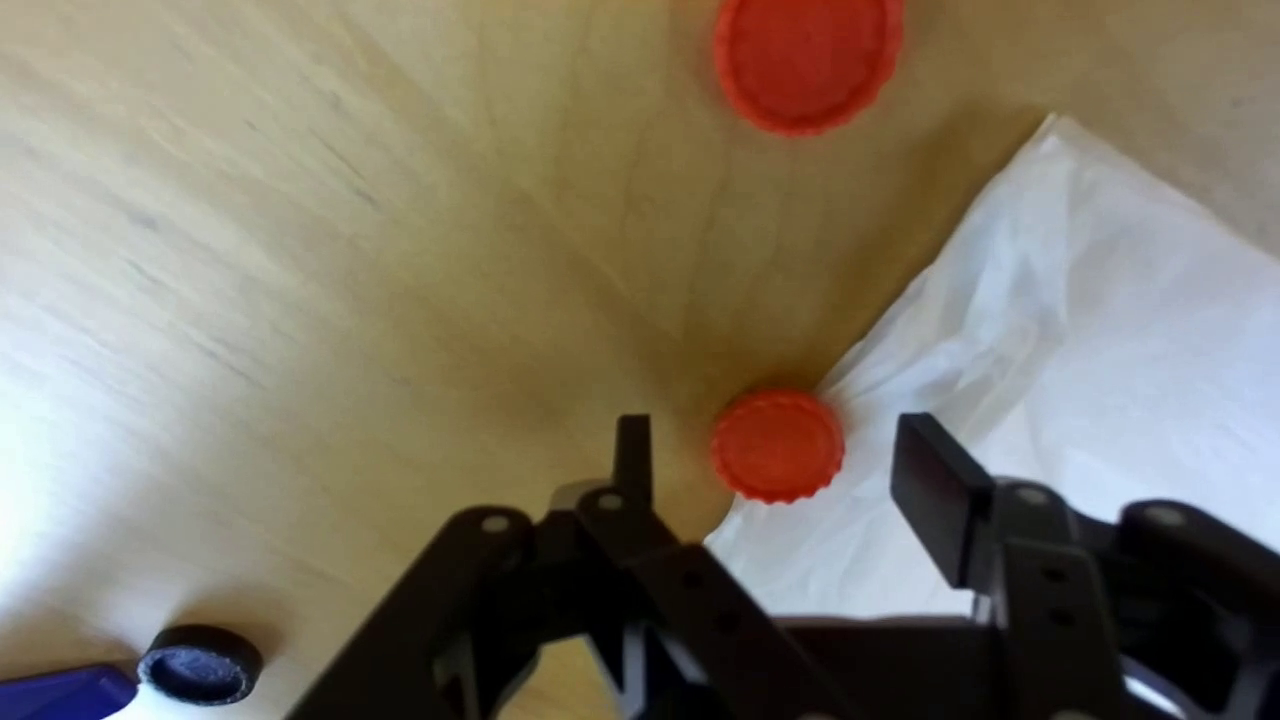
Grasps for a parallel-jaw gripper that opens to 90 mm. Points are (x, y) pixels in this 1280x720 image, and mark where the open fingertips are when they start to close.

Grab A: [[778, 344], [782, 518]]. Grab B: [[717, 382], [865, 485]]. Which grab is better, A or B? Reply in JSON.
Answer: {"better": "A", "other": "slips"}

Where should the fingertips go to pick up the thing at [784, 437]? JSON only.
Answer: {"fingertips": [[672, 469], [882, 408]]}

